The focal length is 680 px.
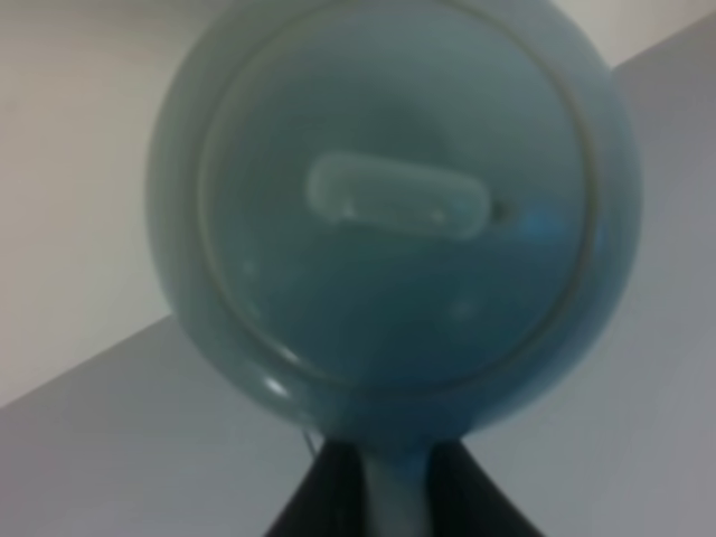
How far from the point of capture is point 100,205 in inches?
10.52

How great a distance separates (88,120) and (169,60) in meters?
0.04

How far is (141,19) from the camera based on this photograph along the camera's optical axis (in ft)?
0.62

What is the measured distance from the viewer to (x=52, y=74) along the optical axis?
19.8 centimetres

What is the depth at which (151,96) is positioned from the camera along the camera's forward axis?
223 mm

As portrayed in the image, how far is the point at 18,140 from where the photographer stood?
0.720 feet

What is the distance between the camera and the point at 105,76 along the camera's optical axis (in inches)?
8.14

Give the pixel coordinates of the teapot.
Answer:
[393,214]

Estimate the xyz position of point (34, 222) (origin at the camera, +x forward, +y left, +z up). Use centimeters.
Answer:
(26.2, 12.4, 1.8)

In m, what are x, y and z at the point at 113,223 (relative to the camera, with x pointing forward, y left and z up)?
(0.276, 0.099, 0.019)

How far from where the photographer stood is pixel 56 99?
0.21m

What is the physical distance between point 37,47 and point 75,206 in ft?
0.28

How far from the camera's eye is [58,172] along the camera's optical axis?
0.799ft

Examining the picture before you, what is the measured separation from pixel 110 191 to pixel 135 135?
1.33 inches

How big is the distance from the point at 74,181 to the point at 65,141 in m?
0.03
